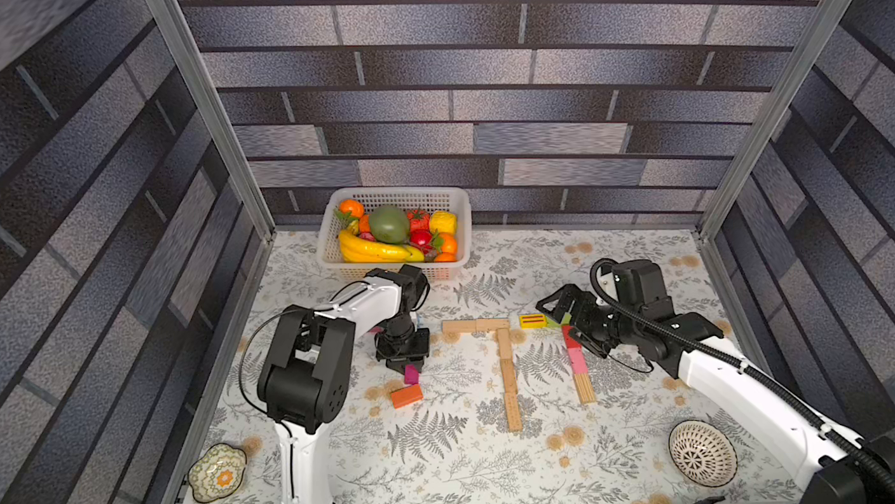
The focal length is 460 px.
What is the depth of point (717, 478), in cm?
80.3
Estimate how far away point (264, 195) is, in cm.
119.2
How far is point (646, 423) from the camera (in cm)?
90.1
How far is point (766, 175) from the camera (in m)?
1.039
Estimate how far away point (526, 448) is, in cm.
87.1
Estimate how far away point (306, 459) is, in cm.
58.7
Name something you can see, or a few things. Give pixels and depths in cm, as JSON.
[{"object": "pink block", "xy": [576, 356], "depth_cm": 98.5}, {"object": "wood block near blue", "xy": [504, 336], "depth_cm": 101.7}, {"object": "red toy fruit", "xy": [421, 221], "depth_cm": 116.8}, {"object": "white perforated bowl", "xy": [701, 450], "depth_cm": 84.9}, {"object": "orange toy fruit", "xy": [354, 207], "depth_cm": 115.0}, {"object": "green toy mango", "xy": [389, 224], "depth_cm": 110.3}]
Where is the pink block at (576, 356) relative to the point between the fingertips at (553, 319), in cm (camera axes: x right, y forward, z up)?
7.8, 15.1, -9.6
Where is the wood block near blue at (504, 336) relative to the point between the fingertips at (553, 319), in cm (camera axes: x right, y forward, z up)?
-7.4, 18.4, -5.9
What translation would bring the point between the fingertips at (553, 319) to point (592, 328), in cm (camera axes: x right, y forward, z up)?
4.0, -10.3, -0.3
